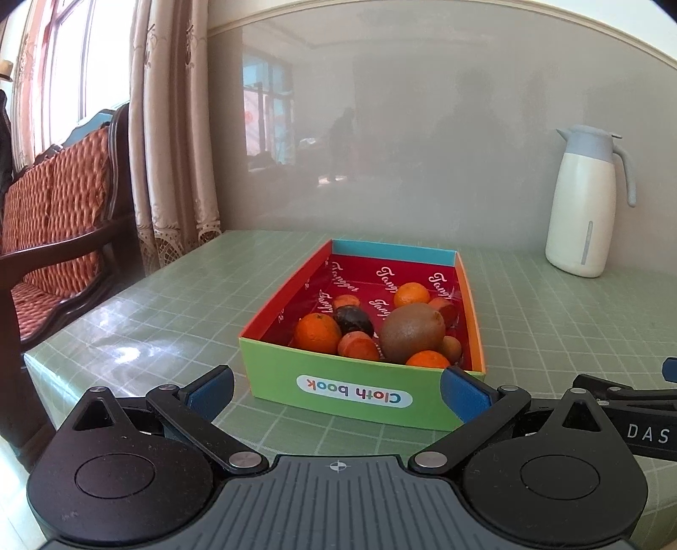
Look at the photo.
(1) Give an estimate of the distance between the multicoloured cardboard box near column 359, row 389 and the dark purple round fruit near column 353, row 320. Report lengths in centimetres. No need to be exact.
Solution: 9 centimetres
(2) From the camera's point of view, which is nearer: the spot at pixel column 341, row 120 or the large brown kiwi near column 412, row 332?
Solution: the large brown kiwi near column 412, row 332
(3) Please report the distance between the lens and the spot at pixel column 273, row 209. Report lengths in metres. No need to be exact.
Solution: 0.70 metres
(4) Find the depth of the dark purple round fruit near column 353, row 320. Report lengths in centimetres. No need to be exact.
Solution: 28 centimetres
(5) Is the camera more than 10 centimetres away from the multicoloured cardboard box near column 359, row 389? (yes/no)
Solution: yes
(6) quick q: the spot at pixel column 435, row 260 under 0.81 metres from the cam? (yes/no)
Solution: yes
